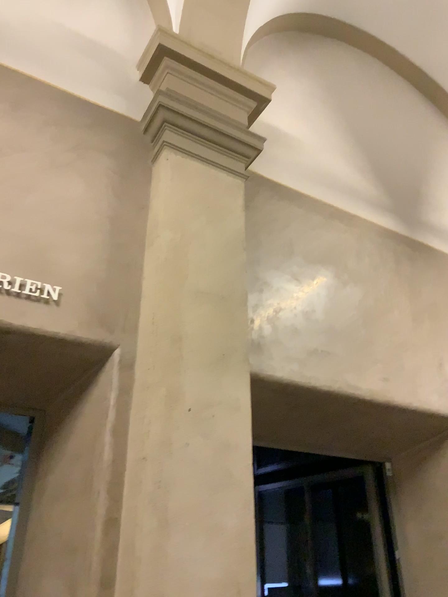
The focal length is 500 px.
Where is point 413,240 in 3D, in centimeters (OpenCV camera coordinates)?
(159, -44, 417)

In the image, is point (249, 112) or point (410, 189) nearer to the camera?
point (249, 112)

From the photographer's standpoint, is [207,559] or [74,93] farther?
[74,93]

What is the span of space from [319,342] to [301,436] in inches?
27.1

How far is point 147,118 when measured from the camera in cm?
292

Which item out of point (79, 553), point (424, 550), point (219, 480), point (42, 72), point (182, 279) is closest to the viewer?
point (79, 553)

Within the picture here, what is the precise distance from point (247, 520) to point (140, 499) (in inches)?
19.1

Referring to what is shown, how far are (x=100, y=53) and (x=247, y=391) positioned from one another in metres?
2.32

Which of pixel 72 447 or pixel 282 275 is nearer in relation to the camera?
pixel 72 447

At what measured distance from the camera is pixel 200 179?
9.45 feet

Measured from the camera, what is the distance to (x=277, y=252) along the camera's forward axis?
3238mm

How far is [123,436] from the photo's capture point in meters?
2.19

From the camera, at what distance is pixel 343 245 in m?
3.66

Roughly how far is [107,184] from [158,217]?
1.29 ft

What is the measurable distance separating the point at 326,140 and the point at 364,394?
2.21m

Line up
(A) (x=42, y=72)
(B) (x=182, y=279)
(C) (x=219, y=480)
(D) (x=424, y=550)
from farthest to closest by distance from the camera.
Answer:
(D) (x=424, y=550)
(A) (x=42, y=72)
(B) (x=182, y=279)
(C) (x=219, y=480)

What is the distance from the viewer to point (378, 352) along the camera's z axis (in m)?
3.34

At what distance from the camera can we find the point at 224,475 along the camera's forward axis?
2.16 m

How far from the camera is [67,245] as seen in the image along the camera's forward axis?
2445 mm

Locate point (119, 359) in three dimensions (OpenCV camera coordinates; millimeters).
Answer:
(-492, 316, 2354)

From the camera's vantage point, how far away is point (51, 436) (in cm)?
245

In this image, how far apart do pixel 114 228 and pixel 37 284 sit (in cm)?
55

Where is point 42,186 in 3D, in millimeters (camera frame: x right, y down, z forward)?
(-913, -533, 2508)
